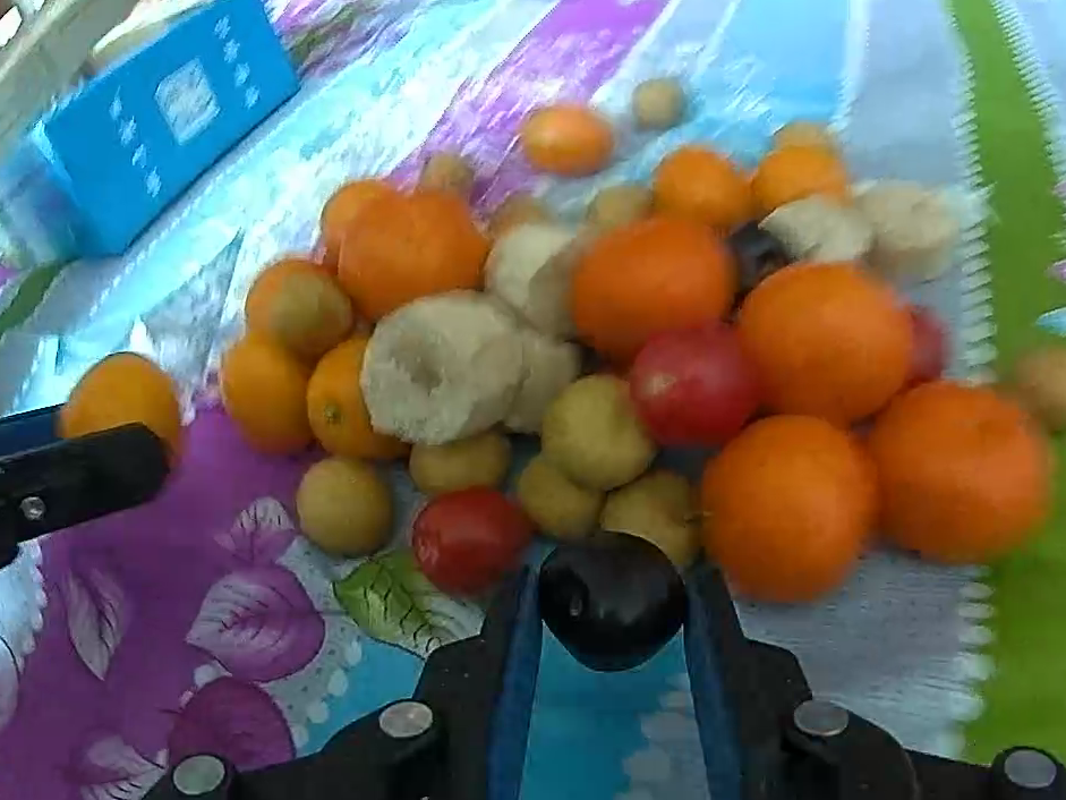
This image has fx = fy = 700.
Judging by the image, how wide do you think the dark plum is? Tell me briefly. Around 2.3 centimeters across.
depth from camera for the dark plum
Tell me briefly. 10.9 centimeters.
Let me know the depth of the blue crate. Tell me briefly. It's roughly 28.6 centimeters from the lens.
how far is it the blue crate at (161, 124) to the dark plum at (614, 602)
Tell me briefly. My estimate is 34.6 centimeters.
